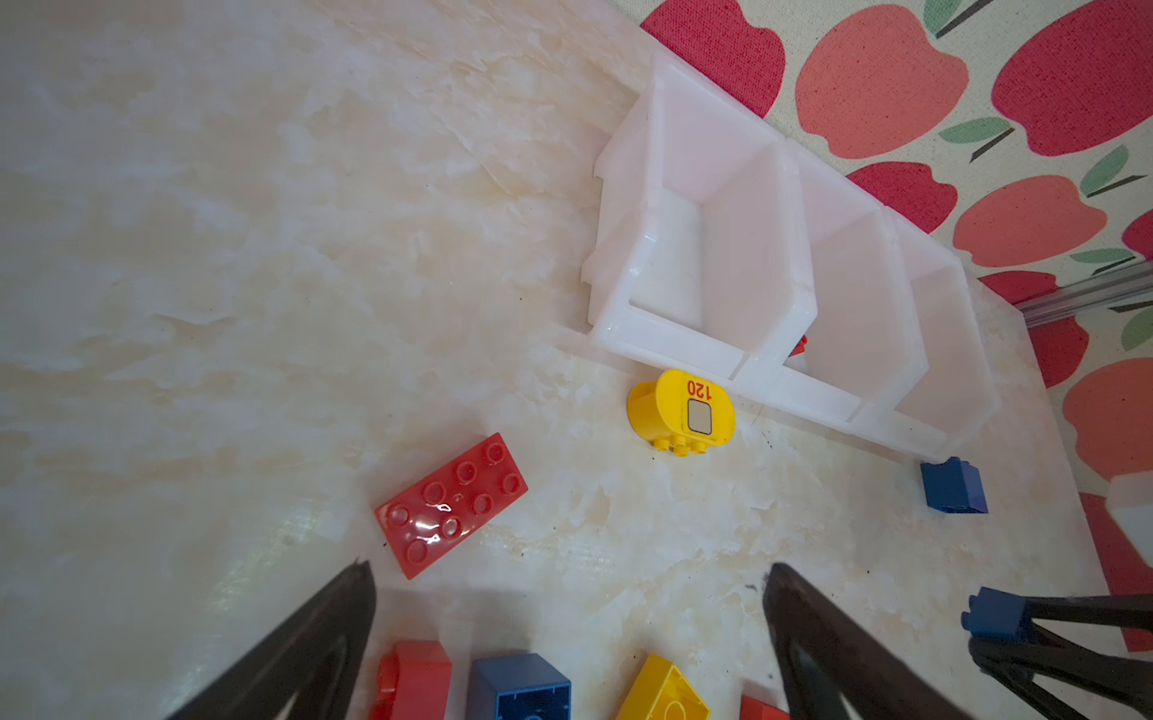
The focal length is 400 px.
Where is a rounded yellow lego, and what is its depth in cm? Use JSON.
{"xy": [682, 416], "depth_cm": 24.3}
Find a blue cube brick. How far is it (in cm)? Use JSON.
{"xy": [994, 618], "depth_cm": 23.0}
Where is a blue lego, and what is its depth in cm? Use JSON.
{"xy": [518, 688], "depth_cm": 15.6}
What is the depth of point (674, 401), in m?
0.244
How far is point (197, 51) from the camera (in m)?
0.212
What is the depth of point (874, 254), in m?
0.330
